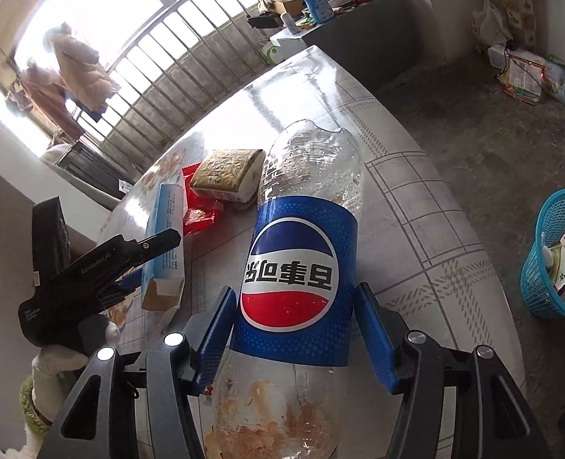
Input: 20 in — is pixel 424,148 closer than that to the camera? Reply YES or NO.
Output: NO
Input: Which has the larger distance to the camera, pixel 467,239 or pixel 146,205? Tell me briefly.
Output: Between pixel 467,239 and pixel 146,205, the greater distance from the camera belongs to pixel 146,205.
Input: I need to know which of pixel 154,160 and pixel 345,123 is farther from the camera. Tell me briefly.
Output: Between pixel 154,160 and pixel 345,123, the greater distance from the camera belongs to pixel 154,160.
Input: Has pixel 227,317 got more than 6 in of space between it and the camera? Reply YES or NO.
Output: NO
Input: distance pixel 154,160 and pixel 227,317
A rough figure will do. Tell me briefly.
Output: A string stretched from pixel 154,160 to pixel 227,317 would measure 107 in.
